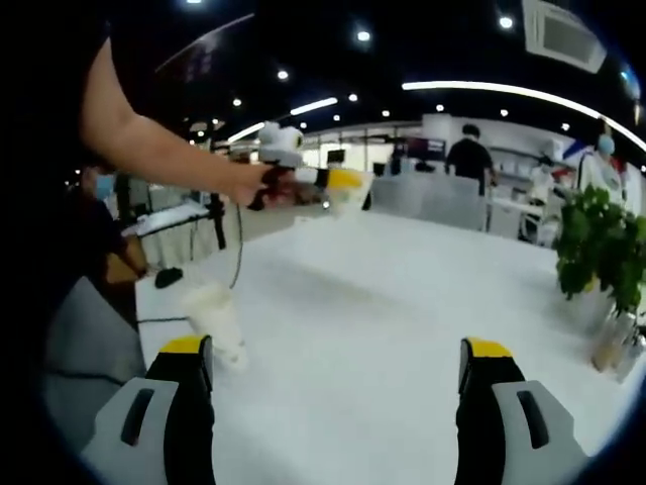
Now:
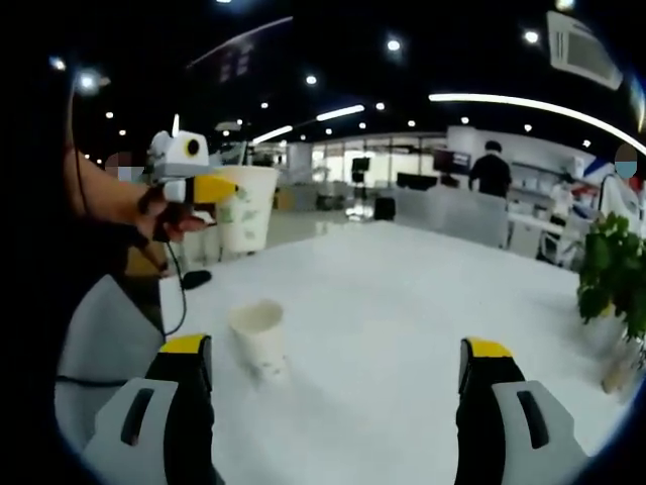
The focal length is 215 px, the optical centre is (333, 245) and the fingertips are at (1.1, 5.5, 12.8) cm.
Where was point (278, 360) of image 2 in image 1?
[236, 347]
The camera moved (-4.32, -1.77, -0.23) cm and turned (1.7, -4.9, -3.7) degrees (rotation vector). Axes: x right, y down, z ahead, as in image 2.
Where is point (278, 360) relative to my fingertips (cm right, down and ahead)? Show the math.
Match in image 1: (236, 347)
Lens distortion: too large to triangulate
Estimated depth ≈ 24.2 cm
Right of the camera ≈ -7.2 cm
Down from the camera ≈ 14.9 cm
From the fingertips = (right, down, depth) − fingertips = (-7.2, 14.9, 24.2) − (1.1, 5.5, 12.8) = (-8.3, 9.4, 11.4) cm
Is that point where the fingertips would close? no
